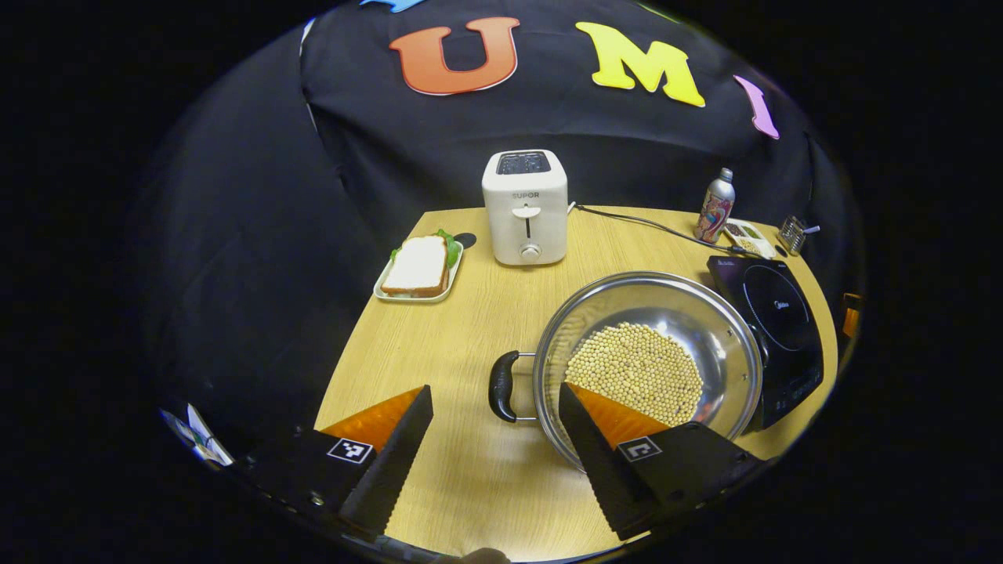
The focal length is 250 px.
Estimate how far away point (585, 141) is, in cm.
43.7
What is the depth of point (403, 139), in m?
0.454
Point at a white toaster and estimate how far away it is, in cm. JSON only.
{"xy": [523, 182], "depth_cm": 30.8}
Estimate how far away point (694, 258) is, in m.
0.365
